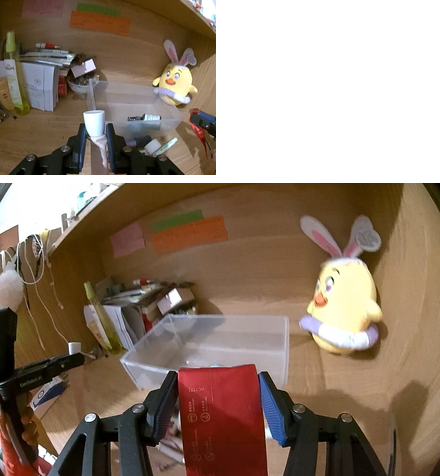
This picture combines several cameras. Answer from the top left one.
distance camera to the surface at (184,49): 18 in
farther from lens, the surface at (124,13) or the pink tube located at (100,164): The surface at (124,13)
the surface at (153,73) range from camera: 20 in
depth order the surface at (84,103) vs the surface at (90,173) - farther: The surface at (84,103)
